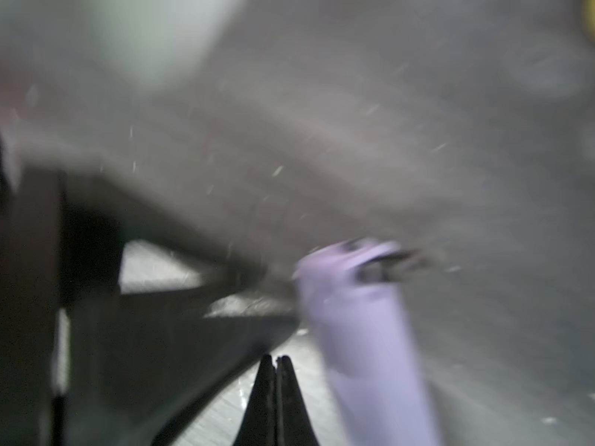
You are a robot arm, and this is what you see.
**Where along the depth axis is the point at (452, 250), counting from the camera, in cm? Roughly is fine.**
11 centimeters.

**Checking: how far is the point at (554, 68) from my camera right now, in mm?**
104 millimeters.

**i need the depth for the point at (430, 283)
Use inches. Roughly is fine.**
5 inches.

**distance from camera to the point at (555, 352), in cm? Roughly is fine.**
11 centimeters.

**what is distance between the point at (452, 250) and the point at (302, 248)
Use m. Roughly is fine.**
0.07 meters.

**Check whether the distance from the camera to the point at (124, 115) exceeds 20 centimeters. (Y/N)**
N.

